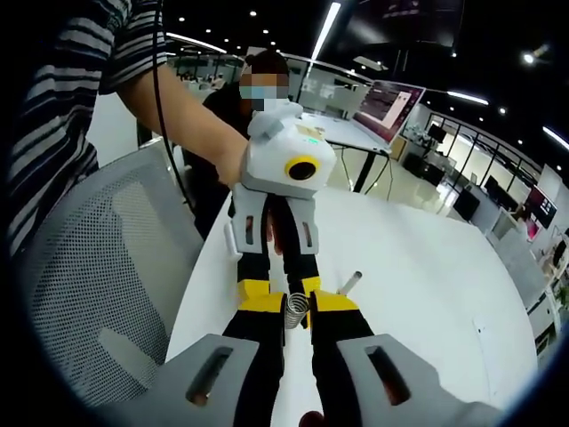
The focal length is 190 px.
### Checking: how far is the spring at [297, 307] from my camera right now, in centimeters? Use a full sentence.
Measured from the camera, the spring at [297, 307] is 11.2 cm away.

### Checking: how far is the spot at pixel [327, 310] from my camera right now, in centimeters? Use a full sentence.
Measured from the camera, the spot at pixel [327, 310] is 8.1 cm away.

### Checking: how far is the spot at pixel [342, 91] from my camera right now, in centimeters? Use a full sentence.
Measured from the camera, the spot at pixel [342, 91] is 431.3 cm away.

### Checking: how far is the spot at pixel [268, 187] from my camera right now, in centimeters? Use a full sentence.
Measured from the camera, the spot at pixel [268, 187] is 16.7 cm away.

